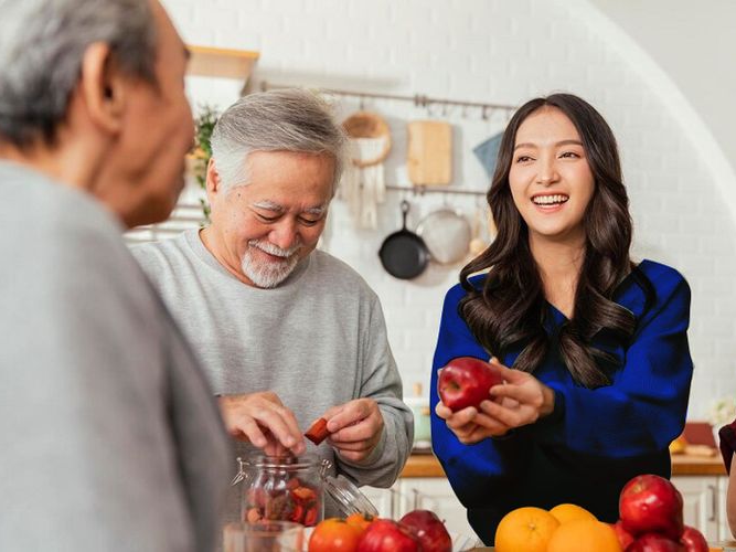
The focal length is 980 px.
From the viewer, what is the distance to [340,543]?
4.30ft

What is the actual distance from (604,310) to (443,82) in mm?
2796

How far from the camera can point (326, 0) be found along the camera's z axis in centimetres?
448

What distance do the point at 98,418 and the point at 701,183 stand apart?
4.75 meters

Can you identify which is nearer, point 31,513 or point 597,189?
point 31,513

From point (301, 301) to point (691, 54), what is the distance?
3.46 meters

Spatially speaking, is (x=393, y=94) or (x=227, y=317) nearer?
(x=227, y=317)

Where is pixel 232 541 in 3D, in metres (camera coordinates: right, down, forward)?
(-0.17, 0.34, 1.25)

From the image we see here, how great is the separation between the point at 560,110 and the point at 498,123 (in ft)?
8.52

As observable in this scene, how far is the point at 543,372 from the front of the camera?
2.02 m

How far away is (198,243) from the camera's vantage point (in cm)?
204

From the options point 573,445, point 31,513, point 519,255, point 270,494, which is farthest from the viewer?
point 519,255

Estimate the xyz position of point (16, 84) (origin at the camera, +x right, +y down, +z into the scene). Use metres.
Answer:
(-0.25, -0.13, 0.69)

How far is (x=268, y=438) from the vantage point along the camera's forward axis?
1643mm

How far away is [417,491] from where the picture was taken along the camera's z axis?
372 centimetres

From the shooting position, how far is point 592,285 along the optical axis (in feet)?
6.82

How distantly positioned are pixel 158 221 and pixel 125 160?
0.17 metres

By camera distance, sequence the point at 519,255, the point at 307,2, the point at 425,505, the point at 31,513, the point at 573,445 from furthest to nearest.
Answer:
the point at 307,2
the point at 425,505
the point at 519,255
the point at 573,445
the point at 31,513

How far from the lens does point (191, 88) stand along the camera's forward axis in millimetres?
4238

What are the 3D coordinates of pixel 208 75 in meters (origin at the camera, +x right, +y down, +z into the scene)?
(-0.67, -0.84, 4.12)

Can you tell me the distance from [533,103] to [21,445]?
5.88 feet

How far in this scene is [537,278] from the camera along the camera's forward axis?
2164mm

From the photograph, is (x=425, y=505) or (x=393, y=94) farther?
(x=393, y=94)
